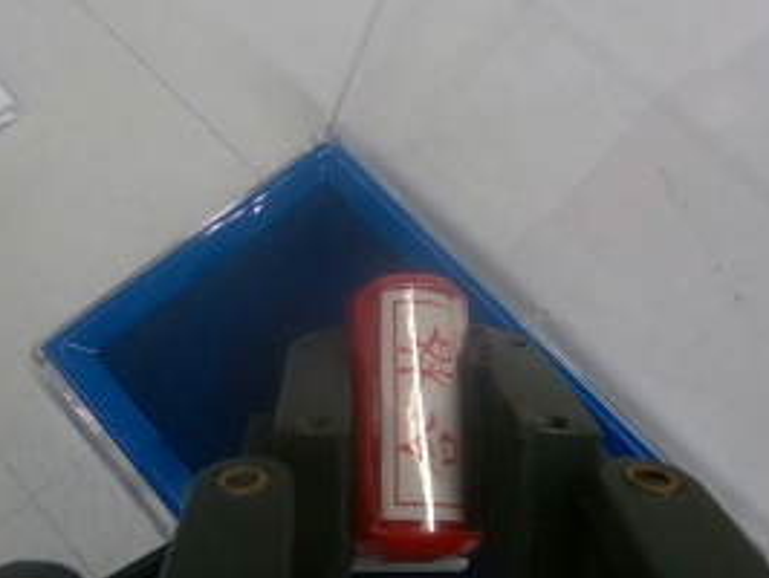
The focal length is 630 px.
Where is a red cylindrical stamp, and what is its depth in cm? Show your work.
Pixel: (406, 322)
Opposite edges: (408, 275), (416, 558)
Apparent size = sqrt((416 - 408)**2 + (558 - 275)**2) = 283 px
True size ~ 4.3 cm
Distance from the camera = focal length * true size / apparent size = 630 * 4.3 / 283 = 9.6 cm
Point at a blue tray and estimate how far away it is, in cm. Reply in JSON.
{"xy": [163, 362], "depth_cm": 13.3}
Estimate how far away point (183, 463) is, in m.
0.127
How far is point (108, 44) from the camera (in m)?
0.178
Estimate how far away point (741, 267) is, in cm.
16.7
